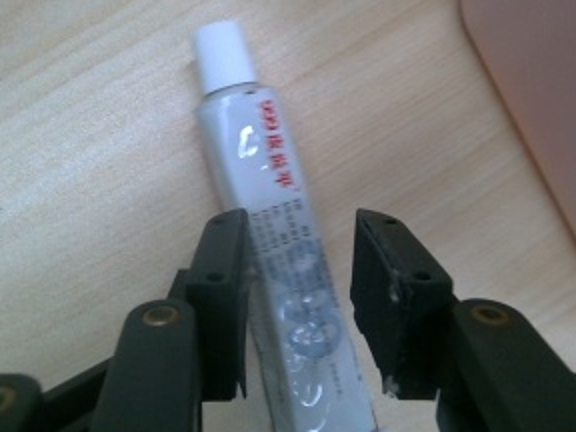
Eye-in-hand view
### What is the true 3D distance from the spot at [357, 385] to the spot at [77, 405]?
roughly 60 millimeters

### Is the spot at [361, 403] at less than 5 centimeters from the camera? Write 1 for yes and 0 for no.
0

